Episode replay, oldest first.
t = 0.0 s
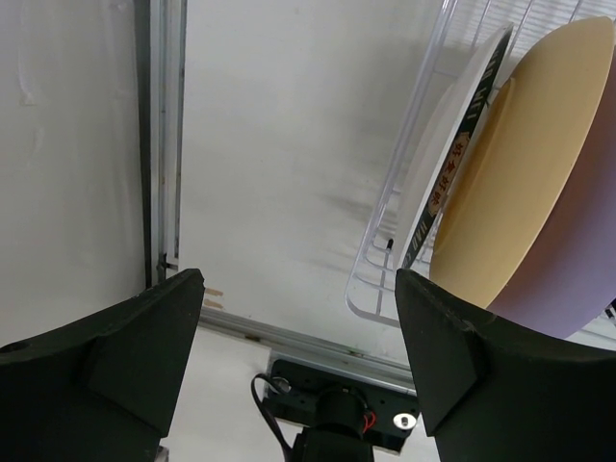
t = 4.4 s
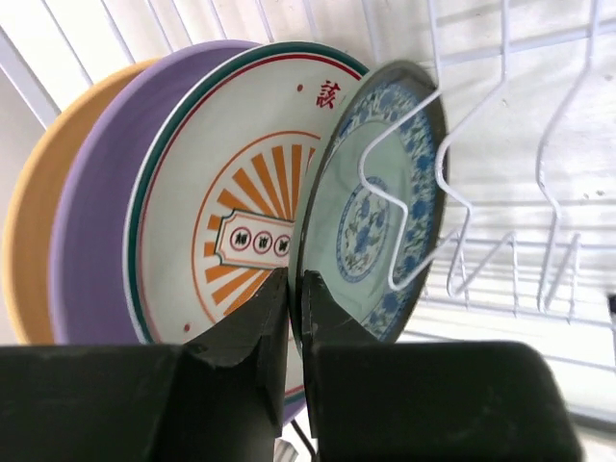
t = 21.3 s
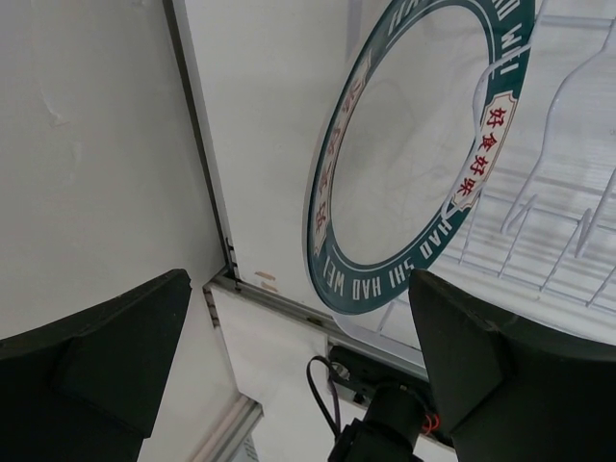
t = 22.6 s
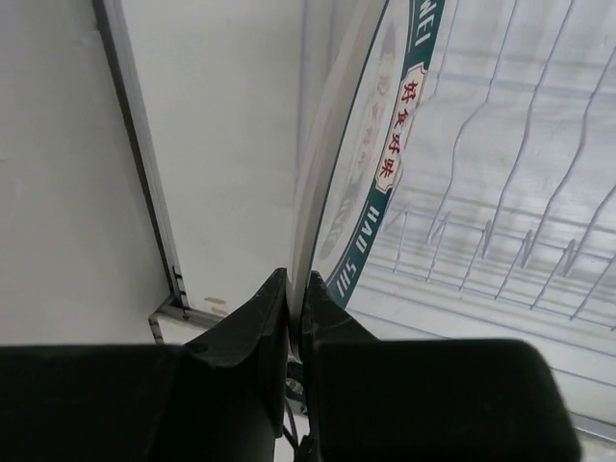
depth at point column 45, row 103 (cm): 36.0
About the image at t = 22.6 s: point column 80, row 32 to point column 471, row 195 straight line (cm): 41.8
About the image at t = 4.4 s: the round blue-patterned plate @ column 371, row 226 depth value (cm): 18.9
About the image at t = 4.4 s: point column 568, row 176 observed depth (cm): 20.7
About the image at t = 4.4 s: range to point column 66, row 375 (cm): 3.2
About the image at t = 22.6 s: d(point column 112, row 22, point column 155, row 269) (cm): 32.2
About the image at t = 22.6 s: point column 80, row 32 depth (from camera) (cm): 38.5
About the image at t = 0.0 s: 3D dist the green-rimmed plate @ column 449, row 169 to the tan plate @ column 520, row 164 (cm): 3.4
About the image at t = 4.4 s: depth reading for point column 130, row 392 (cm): 3.1
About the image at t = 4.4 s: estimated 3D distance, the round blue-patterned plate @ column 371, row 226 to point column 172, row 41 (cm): 21.1
